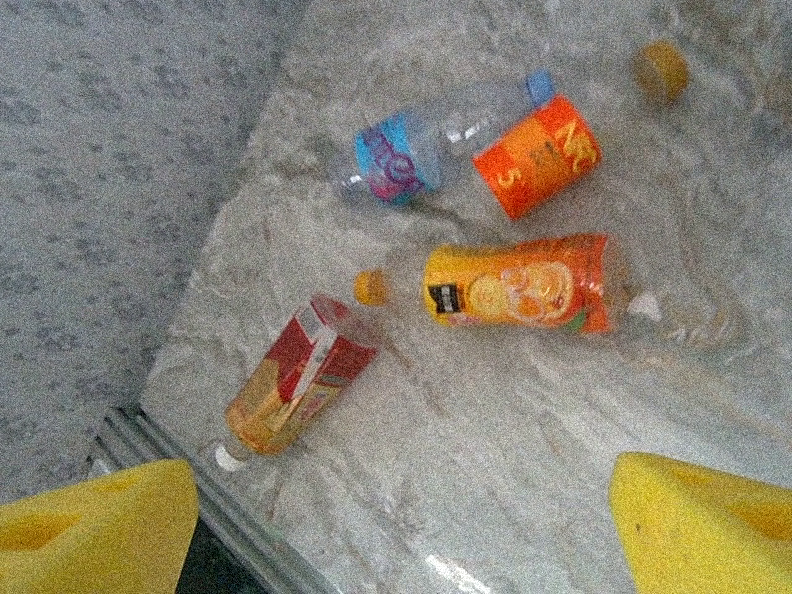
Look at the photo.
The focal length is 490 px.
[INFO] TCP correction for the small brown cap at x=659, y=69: right 17.4 cm, up 7.4 cm
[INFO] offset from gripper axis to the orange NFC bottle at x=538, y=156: right 9.6 cm, up 1.9 cm
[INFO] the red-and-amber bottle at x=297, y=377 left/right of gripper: left
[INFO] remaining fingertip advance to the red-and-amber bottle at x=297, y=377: 25.7 cm
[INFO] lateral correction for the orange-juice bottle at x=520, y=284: right
